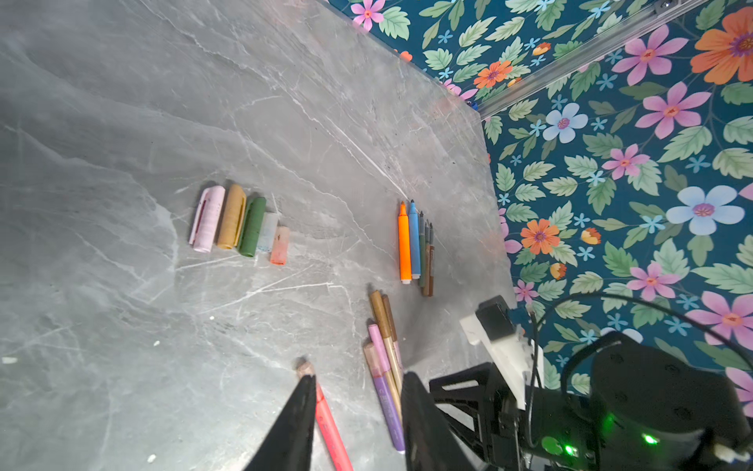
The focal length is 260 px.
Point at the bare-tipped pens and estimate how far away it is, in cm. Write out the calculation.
Pixel: (416, 244)
Edges: (413, 199), (417, 279)
Span in the image = √((417 - 413)² + (279 - 199)²) = 80 px
Actual span ≈ 12.4 cm
Distance from the camera = focal length × actual span / span in the image = 260 × 12.4 / 80 = 40.3 cm
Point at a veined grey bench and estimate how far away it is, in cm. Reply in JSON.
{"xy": [122, 122], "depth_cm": 21.3}
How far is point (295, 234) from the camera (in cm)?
29.7
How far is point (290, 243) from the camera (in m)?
0.292
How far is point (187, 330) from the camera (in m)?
0.216
